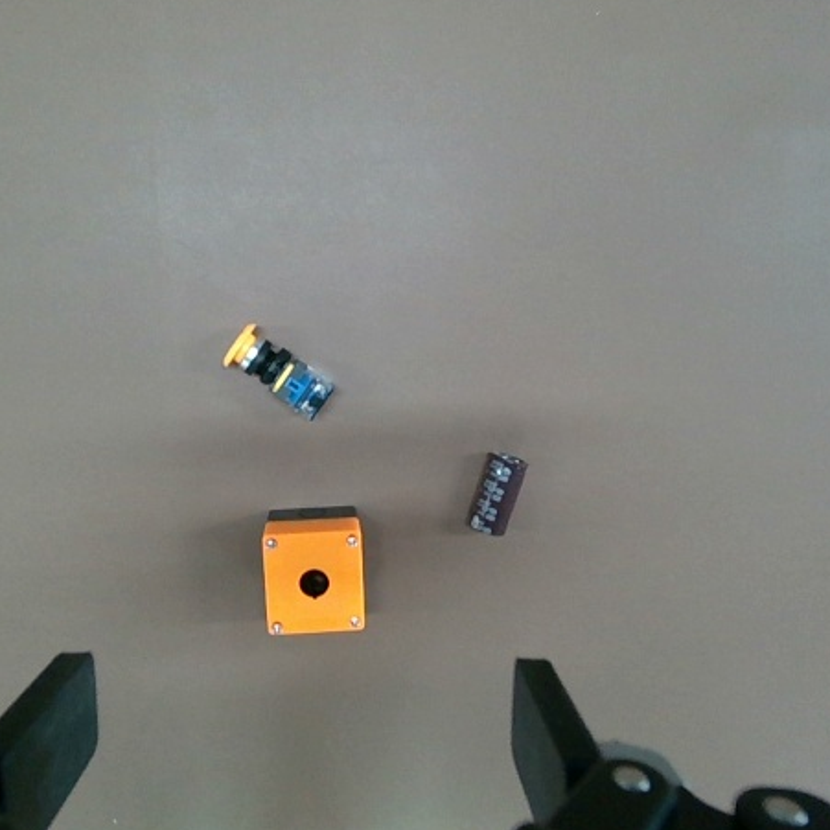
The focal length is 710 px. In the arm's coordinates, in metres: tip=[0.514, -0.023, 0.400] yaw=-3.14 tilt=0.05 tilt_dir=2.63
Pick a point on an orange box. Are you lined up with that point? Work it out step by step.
Orange box: pixel (313, 569)
Going straight down, the gripper lands at: (316, 421)
Gap right in the image ≈ -0.005 m
Gap up in the image ≈ -0.103 m
Image right, in the arm's axes = (cos(yaw), sin(yaw)) = (cos(-3.14), sin(-3.14)) = (-1.000, -0.002)
Image up, in the arm's axes = (-sin(yaw), cos(yaw)) = (0.002, -1.000)
Move = gap right * image right + gap up * image up = -0.005 * (-1.000, -0.002) + (-0.103) * (0.002, -1.000) = (0.005, 0.103) m
Goal = tip + move = (0.514, -0.023) + (0.005, 0.103) = (0.519, 0.080) m
Length of the move = sqrt(0.005^2 + 0.103^2) = 0.103 m
Lined up (within 0.02 m)? 0.103 >= 0.02, so no
